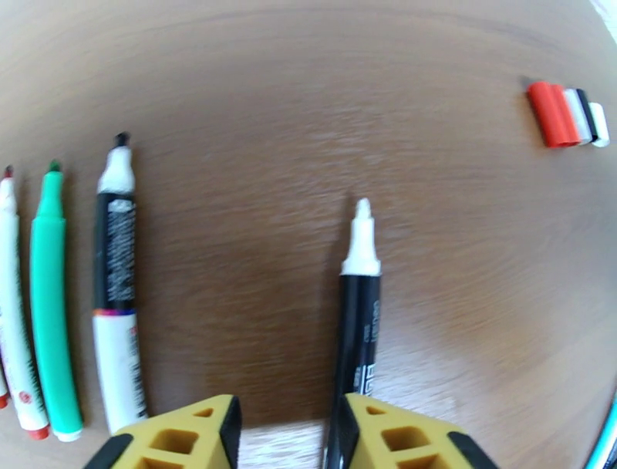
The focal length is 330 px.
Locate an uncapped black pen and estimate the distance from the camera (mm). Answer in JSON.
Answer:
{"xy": [359, 308], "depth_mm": 109}

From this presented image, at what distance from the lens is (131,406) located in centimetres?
9.6

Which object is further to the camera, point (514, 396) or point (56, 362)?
point (514, 396)

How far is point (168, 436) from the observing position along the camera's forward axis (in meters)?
0.066

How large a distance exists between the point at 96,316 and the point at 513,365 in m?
0.183

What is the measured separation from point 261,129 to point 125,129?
0.058 metres

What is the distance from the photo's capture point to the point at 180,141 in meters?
0.117

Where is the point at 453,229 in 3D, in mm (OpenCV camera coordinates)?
(67, -6, 124)

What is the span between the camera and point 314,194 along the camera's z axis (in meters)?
0.120

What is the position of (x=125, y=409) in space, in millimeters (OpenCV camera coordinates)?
(-61, 60, 94)

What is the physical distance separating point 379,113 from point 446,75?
48 mm

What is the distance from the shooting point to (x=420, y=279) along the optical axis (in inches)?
4.76

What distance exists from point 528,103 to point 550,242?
0.080m

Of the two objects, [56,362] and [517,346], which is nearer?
[56,362]

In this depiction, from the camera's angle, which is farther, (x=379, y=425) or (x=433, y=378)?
(x=433, y=378)

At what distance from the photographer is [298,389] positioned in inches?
4.50

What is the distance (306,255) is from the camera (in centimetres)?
11.8

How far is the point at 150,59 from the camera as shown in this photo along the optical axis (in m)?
0.118
